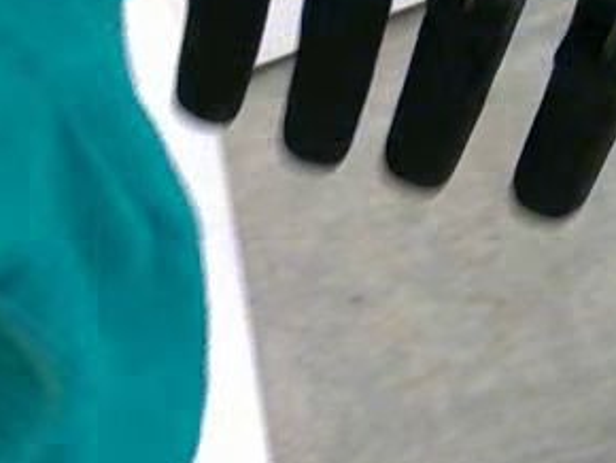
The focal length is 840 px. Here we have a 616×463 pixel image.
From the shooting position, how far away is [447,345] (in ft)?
2.247

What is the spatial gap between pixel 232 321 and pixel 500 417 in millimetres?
232

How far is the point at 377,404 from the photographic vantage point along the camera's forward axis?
0.668 metres

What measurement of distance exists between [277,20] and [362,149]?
0.638 feet

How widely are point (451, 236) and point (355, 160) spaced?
0.148m

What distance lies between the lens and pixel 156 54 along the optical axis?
79.9 cm

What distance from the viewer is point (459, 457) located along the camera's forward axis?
2.031 ft

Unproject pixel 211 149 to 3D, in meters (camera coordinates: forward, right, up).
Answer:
(0.893, -0.103, 0.085)

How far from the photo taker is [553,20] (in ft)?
2.958

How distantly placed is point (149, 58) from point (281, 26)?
0.735ft

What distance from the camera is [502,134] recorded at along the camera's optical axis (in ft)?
2.691

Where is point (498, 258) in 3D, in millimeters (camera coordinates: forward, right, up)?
(728, 159, -24)

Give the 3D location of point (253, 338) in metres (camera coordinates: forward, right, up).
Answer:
(0.745, -0.049, -0.096)

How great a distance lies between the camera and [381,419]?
658mm

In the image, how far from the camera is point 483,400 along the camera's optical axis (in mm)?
645

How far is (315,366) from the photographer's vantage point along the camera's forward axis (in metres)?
0.710
